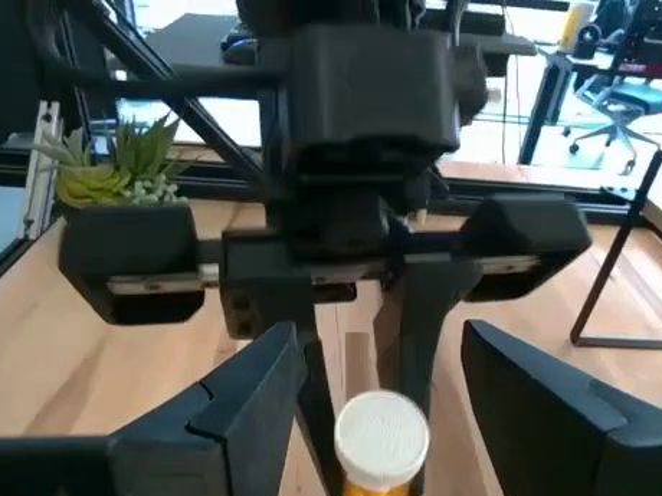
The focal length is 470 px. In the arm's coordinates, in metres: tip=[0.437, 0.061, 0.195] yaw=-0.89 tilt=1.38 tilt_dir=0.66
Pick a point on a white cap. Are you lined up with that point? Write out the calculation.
White cap: at (380, 429)
Going straight down, the gripper lands at: (371, 430)
Offset right in the picture ~ 0.002 m
Offset up in the picture ~ 0.001 m
Picture right, in the arm's axes = (cos(yaw), sin(yaw)) = (cos(-0.89), sin(-0.89)) = (0.629, -0.777)
Picture up, in the arm's axes = (-sin(yaw), cos(yaw)) = (0.777, 0.629)
Move = offset right * picture right + offset up * picture up = 0.002 * (0.629, -0.777) + 0.001 * (0.777, 0.629) = (0.002, -0.001) m
Goal = tip + move = (0.437, 0.061) + (0.002, -0.001) = (0.439, 0.060) m
Distance to move = sqrt(0.002**2 + (-0.001)**2) = 0.002 m
Lined up (within 0.02 m)? 0.002 < 0.02, so yes
